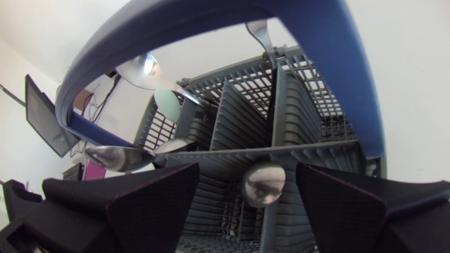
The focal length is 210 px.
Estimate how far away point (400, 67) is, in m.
0.201
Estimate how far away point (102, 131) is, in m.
0.159
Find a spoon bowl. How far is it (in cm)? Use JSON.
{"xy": [263, 184], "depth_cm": 11.3}
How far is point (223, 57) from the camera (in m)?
0.401
